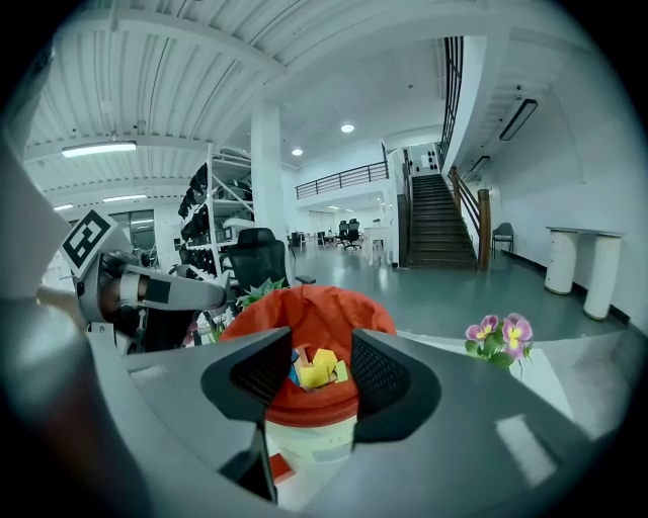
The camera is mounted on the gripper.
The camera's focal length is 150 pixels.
Of the container near (305, 309) and the spot at (440, 223), the camera is farther from the spot at (440, 223).
When the spot at (194, 175) and the spot at (460, 241) are compared by distance to the camera, the closer is the spot at (194, 175).
In this image, the depth of the spot at (219, 136) is roughly 5.9 ft.
Between the spot at (390, 134) and the spot at (187, 267), the one lying at greater depth is the spot at (390, 134).
The camera sees the spot at (376, 237) at a depth of 9.1 ft.
The distance separating the spot at (460, 241) and the spot at (219, 136) is roughly 14.8 ft.
